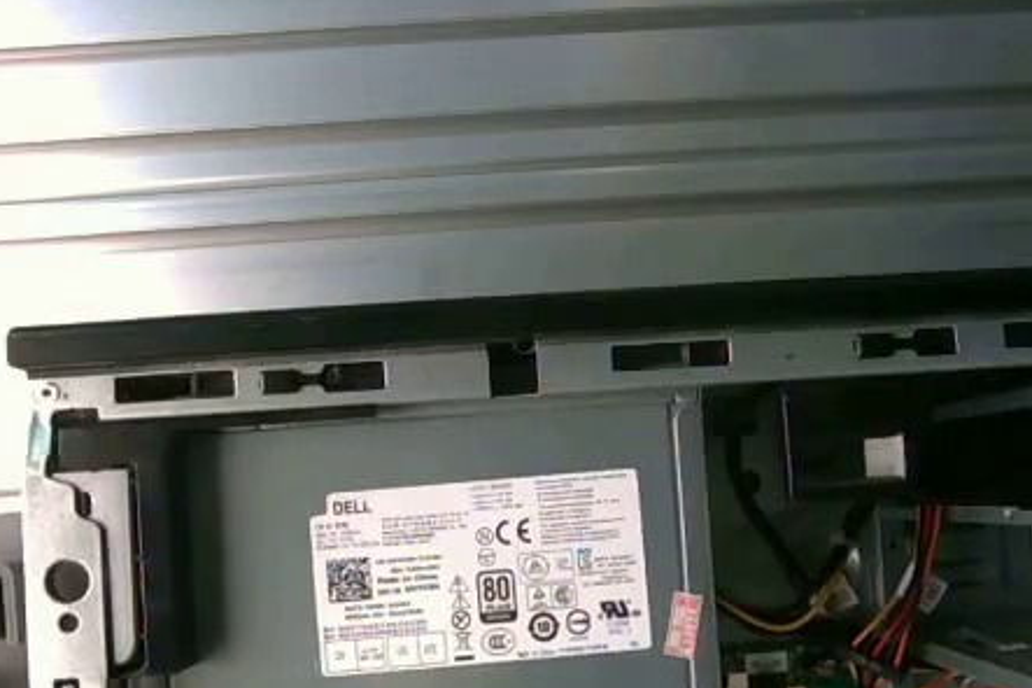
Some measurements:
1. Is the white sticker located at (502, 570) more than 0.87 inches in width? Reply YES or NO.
YES
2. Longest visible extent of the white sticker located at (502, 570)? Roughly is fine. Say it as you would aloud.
Three inches
